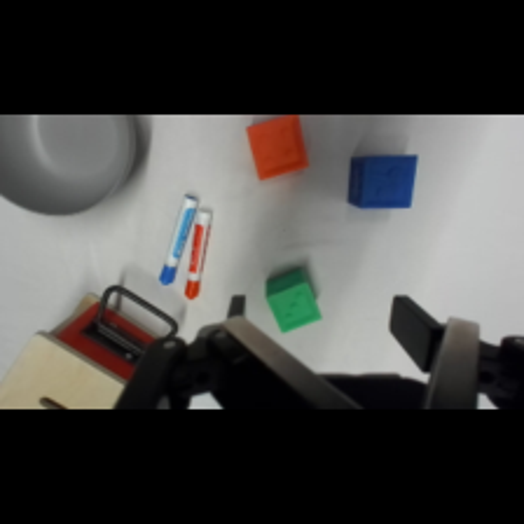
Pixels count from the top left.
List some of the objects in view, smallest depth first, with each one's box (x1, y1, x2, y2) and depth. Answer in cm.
orange cube: [248, 115, 309, 180], 29.4 cm
blue cube: [349, 157, 419, 208], 30.0 cm
gray bowl: [0, 115, 136, 215], 34.0 cm
green cube: [267, 269, 320, 332], 34.2 cm
blue marker: [159, 196, 199, 285], 34.3 cm
red marker: [185, 211, 213, 299], 35.0 cm

